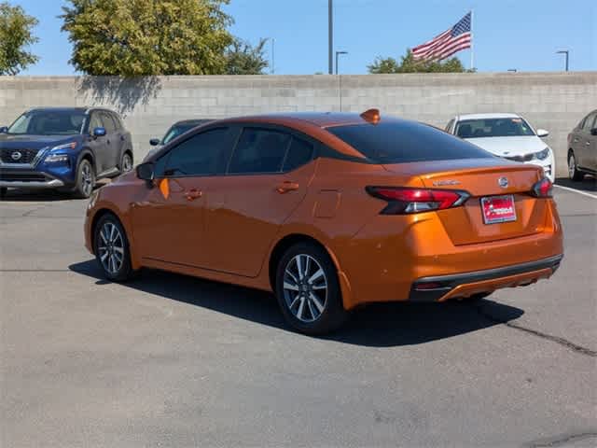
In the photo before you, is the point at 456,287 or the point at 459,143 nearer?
the point at 456,287

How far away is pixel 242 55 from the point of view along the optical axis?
43625mm

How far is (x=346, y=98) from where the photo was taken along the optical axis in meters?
23.2

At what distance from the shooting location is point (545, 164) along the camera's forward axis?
1427 cm

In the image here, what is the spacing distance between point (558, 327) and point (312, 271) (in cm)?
188

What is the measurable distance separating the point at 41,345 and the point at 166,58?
20.8 metres

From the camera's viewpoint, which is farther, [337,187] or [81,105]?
[81,105]

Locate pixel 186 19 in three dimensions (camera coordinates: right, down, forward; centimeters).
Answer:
(-350, -637, 2631)

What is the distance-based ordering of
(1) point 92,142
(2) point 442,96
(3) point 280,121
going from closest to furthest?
(3) point 280,121 → (1) point 92,142 → (2) point 442,96

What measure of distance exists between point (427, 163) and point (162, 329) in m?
2.30

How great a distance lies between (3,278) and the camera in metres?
8.28

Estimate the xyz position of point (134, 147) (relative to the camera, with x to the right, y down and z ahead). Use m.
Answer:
(-4.59, -2.16, 23.72)

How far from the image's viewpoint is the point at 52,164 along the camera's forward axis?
15289 millimetres

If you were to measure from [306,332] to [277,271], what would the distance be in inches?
19.9

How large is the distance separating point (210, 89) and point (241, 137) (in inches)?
663

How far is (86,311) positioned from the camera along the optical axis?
6.91 m

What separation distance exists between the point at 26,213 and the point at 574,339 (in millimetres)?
10235

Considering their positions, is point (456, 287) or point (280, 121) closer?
point (456, 287)

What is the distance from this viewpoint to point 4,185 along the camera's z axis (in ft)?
50.7

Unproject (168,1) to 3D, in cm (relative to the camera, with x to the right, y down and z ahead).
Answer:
(-404, -690, 2623)

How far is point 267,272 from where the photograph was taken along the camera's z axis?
628 centimetres

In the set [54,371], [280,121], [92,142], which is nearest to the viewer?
[54,371]

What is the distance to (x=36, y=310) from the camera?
6.95 meters
